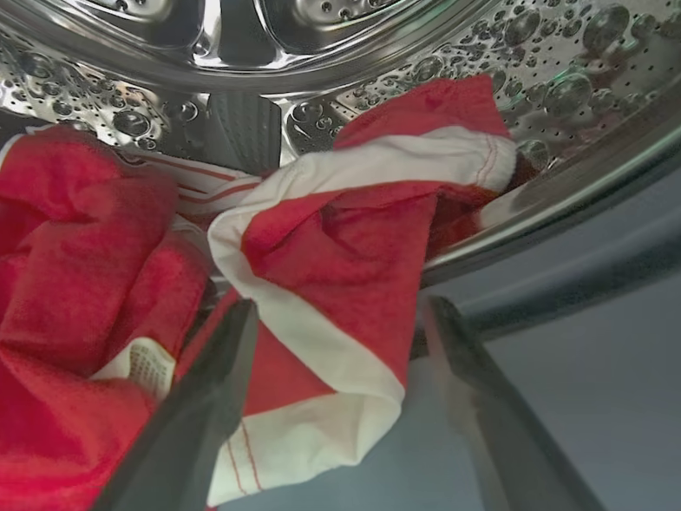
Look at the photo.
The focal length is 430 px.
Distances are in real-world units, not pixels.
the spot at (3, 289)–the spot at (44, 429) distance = 4.8 centimetres.
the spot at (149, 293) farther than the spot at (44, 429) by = 3.0 centimetres.
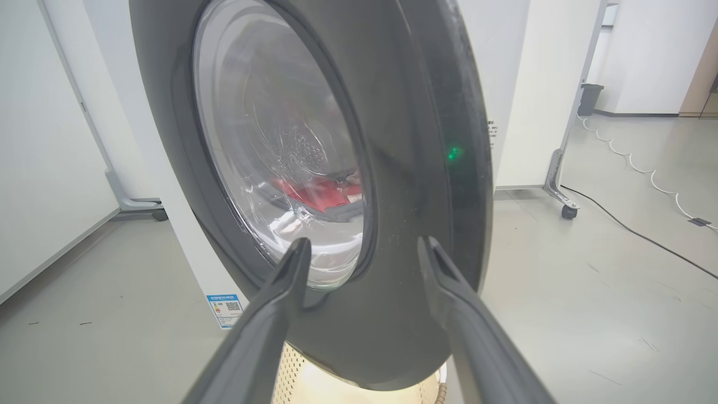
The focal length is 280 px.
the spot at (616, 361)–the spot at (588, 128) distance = 213.4 centimetres.
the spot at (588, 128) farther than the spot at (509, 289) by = 131.2 centimetres.
